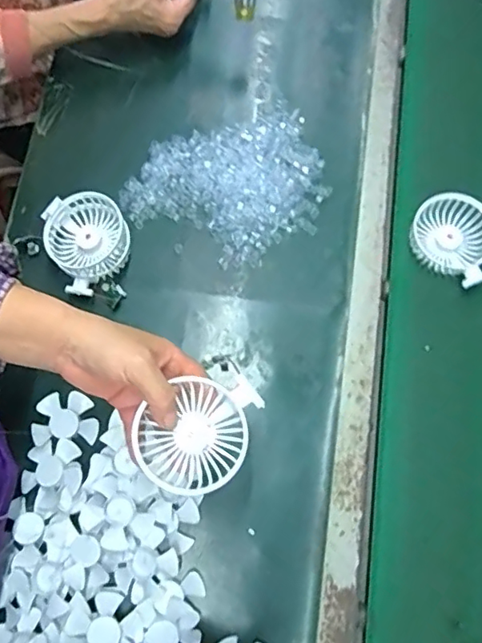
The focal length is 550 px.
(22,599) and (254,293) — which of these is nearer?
(22,599)

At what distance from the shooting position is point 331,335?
2.039ft

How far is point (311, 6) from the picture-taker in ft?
2.571

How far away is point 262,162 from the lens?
26.82 inches

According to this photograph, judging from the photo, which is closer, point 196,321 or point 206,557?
point 206,557

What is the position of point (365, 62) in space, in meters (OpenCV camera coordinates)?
(0.153, -0.323, 0.734)

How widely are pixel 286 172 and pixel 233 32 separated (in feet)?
0.834

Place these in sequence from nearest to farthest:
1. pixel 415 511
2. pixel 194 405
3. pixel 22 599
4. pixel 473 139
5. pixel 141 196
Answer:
pixel 194 405, pixel 22 599, pixel 415 511, pixel 141 196, pixel 473 139

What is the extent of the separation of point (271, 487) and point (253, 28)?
610mm

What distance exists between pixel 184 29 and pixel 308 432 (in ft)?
1.938

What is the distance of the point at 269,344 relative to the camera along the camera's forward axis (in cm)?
62.1

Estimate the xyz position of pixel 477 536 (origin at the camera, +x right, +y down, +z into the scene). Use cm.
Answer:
(24.4, 22.5, 58.0)

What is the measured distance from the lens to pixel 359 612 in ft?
1.777

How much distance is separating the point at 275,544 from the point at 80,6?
0.648 meters

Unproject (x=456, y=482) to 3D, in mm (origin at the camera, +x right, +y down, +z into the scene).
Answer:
(229, 174, 600)

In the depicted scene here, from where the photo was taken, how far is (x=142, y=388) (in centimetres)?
39.9

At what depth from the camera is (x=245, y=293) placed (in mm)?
637

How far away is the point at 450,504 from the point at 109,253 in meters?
0.461

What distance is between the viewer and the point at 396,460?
60.0cm

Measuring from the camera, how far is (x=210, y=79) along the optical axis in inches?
30.12

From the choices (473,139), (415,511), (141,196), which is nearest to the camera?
(415,511)

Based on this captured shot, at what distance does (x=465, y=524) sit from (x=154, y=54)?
71.1 centimetres
